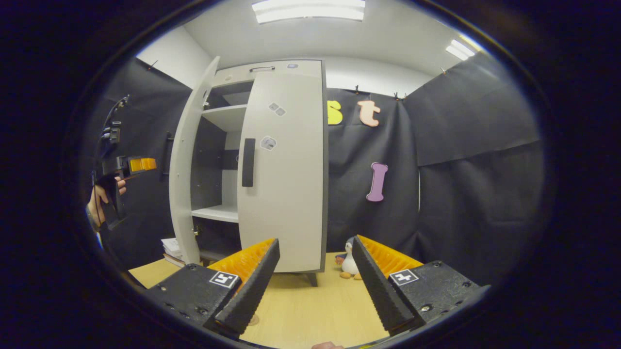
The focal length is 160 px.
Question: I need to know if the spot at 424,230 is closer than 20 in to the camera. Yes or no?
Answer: no

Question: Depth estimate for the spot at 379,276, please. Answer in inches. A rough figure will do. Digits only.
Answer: 3

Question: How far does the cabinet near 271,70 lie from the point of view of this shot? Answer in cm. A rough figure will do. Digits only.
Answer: 48

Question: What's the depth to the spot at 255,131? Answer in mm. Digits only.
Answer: 448

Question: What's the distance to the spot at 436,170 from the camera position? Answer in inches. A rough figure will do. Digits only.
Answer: 31

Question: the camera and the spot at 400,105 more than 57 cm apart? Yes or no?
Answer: yes

